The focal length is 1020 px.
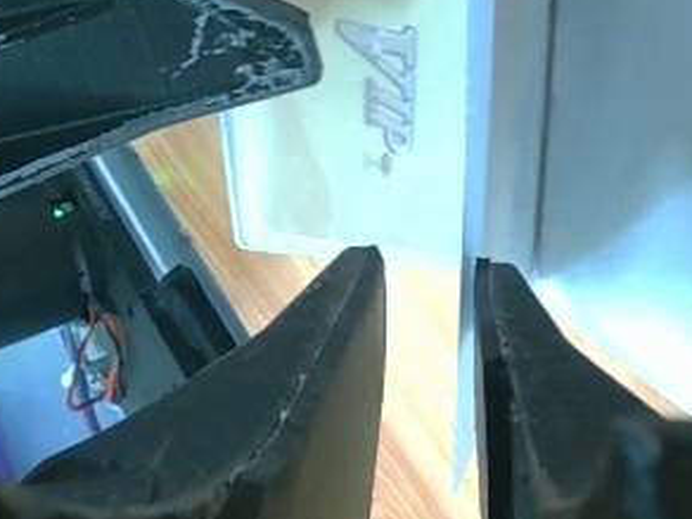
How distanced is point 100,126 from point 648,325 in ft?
0.34

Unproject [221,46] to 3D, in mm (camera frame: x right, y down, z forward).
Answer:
(-20, -35, 165)

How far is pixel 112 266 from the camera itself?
1.391ft

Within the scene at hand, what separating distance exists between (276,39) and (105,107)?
0.100 feet

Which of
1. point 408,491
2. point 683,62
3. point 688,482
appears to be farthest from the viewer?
point 408,491

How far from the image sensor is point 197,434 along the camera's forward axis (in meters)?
0.09

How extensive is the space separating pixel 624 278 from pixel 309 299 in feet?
0.26

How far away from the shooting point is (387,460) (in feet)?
1.00

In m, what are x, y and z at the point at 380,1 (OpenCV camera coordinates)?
(0.006, -0.044, 0.172)

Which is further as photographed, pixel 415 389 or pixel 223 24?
pixel 415 389

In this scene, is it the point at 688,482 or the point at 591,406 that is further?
the point at 591,406

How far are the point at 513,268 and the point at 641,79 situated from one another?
0.05 metres

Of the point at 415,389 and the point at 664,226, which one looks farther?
the point at 415,389

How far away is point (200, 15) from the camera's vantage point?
0.526ft

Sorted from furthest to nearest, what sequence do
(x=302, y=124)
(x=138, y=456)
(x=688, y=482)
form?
(x=302, y=124) → (x=138, y=456) → (x=688, y=482)

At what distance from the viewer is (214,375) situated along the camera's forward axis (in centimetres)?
10.3

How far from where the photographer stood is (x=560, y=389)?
92mm

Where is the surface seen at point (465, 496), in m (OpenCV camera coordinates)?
(0.033, 0.062, 0.276)

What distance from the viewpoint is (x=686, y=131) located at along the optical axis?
161 mm

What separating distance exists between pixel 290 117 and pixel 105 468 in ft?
0.40

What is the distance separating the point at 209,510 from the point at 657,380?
5.59 inches

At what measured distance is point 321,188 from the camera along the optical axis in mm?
195

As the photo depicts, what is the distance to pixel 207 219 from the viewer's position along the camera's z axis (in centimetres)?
35.6
